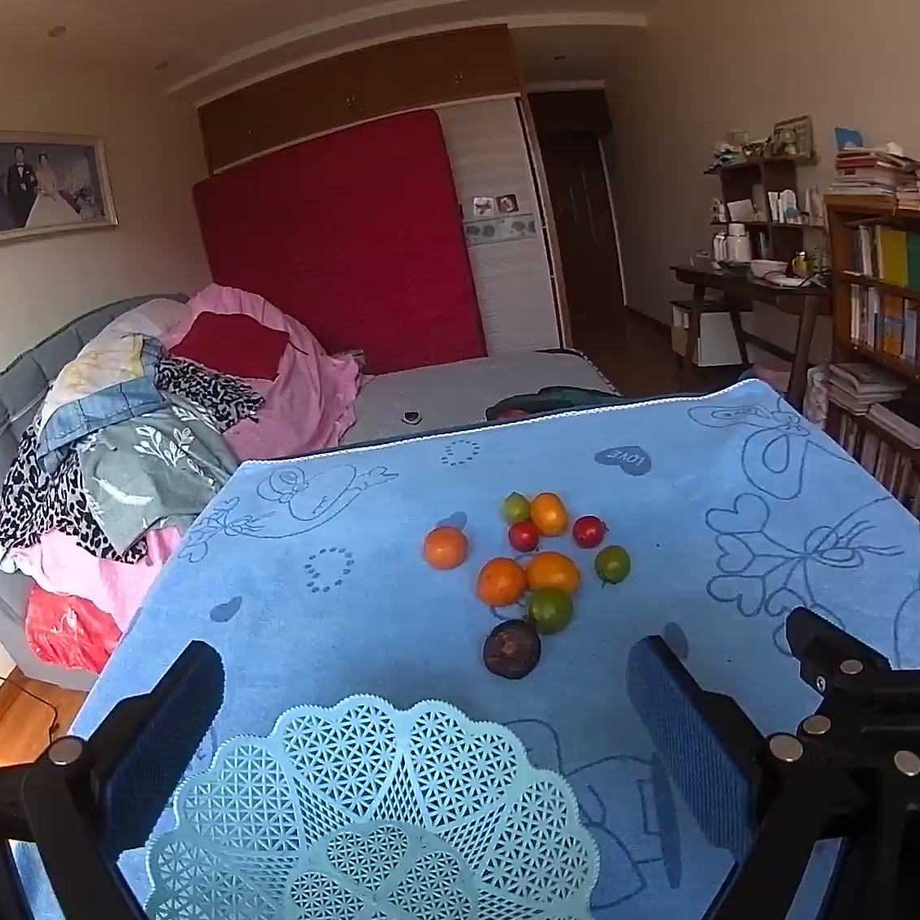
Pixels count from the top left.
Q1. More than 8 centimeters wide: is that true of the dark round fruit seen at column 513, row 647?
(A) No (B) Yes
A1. A

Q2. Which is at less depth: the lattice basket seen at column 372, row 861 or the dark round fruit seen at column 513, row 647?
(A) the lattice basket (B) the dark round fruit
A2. A

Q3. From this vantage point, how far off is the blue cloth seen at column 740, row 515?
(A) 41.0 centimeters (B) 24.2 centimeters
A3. A

